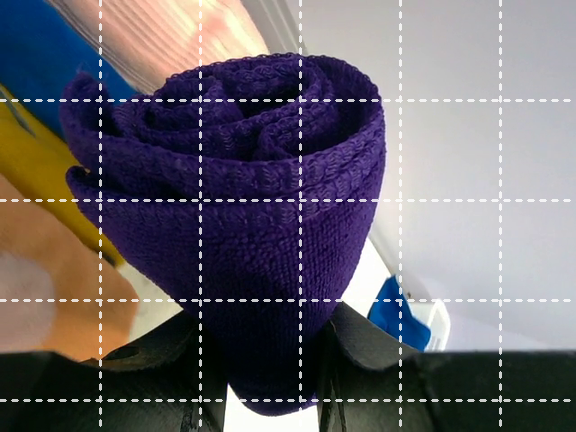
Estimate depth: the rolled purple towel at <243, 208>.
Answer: 5.7 cm
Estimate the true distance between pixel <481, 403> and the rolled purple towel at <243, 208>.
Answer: 4.1 cm
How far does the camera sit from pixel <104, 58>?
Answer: 18.2 cm
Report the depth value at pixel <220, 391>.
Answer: 9.6 cm
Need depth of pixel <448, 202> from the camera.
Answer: 44.1 cm
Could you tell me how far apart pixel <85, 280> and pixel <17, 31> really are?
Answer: 11.4 cm
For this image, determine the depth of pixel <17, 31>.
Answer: 15.4 cm
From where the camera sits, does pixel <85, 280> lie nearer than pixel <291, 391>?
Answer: no
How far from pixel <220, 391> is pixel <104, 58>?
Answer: 17.6 cm
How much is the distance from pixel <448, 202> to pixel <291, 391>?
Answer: 39.6 cm
